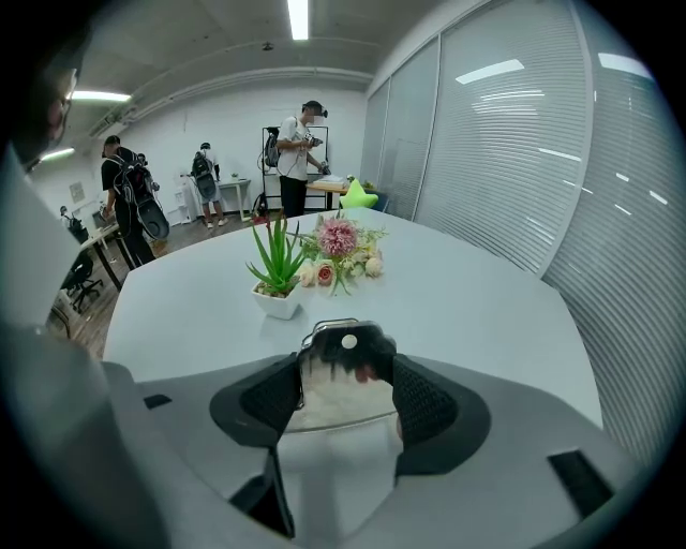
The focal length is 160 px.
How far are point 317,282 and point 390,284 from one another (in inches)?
5.28

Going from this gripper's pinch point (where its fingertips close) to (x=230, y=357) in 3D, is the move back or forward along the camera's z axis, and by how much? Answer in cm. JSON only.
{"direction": "forward", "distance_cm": 4.9}

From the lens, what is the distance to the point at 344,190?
1.538 m

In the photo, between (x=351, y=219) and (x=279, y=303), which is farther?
(x=351, y=219)

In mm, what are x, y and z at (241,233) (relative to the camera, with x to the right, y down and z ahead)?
(-322, -131, 445)

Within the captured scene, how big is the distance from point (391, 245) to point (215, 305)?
1.416ft

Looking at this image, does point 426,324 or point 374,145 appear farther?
point 374,145

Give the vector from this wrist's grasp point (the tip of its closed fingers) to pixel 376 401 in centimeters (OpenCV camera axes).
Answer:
(2.7, 2.9, -1.8)

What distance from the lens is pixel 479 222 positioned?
731 mm

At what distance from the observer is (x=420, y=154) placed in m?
1.139

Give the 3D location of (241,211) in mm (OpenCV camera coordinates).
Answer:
(-1977, -1215, 2664)

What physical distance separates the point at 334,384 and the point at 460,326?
0.753 ft

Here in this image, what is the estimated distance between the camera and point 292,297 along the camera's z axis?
0.636ft

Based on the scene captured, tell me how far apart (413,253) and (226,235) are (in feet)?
1.819

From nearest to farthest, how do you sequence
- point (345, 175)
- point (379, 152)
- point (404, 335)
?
1. point (404, 335)
2. point (379, 152)
3. point (345, 175)

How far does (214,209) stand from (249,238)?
3.210 m

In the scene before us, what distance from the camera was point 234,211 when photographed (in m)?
2.973

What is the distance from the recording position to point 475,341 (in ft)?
0.634

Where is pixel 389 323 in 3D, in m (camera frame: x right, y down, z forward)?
(0.063, 0.068, 0.221)

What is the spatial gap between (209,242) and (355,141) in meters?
3.296

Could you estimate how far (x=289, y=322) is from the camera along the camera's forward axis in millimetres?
209

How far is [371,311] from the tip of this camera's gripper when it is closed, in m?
0.139

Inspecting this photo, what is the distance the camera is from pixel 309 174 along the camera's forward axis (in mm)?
2691

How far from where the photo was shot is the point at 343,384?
86 millimetres

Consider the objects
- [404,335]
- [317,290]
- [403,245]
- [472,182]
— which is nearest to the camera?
[404,335]

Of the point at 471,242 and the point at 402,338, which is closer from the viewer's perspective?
the point at 402,338

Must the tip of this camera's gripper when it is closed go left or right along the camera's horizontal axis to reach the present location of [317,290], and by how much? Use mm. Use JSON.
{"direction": "left", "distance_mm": 39}
